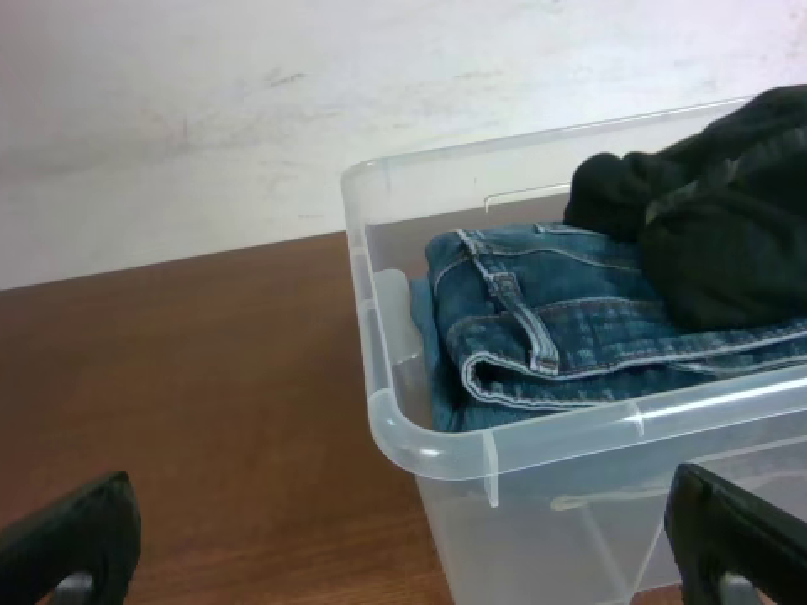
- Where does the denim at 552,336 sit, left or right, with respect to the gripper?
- right
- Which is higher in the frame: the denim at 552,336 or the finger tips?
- the denim at 552,336
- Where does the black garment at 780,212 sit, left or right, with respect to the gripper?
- right
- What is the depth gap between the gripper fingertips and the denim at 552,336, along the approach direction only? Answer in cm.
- 13.4 centimetres
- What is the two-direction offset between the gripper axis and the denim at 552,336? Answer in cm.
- right: 6.2 centimetres; down: 4.4 centimetres
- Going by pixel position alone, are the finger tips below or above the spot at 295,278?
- below
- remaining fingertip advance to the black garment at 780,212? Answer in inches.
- 6.0 inches
